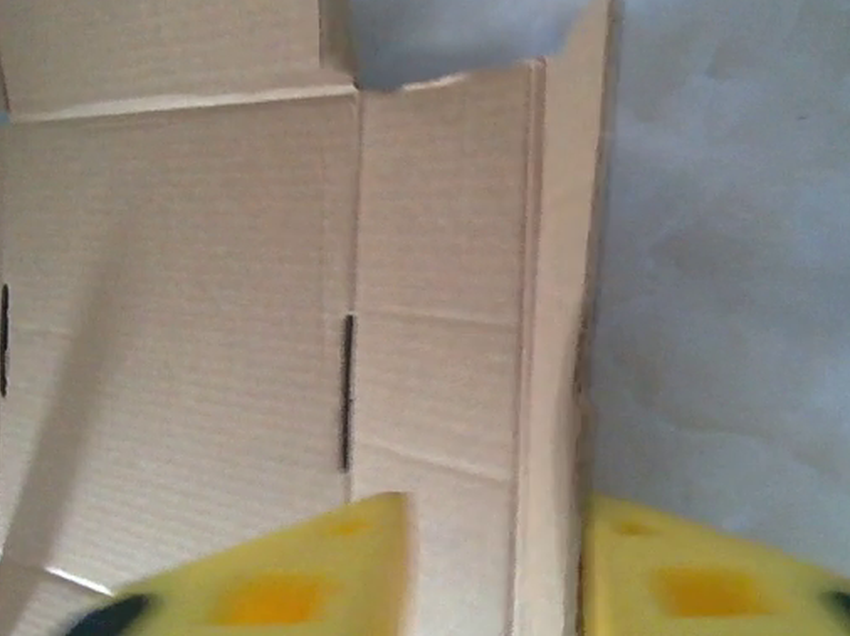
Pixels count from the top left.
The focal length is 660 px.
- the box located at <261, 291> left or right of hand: Left.
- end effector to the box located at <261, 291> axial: 8.7 cm.
